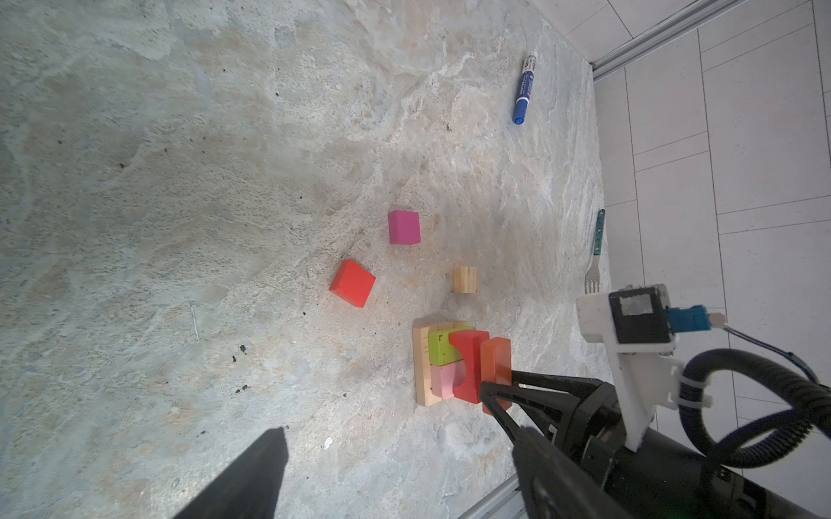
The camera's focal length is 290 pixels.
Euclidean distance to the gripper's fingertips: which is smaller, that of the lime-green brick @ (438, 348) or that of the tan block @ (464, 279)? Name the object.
the lime-green brick
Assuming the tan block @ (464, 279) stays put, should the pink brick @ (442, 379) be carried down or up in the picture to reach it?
up
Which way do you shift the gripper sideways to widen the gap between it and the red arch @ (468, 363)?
left
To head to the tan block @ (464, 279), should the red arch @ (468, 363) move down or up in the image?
up
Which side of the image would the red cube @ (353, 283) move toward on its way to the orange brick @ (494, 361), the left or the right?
right
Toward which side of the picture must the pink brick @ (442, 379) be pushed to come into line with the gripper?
left
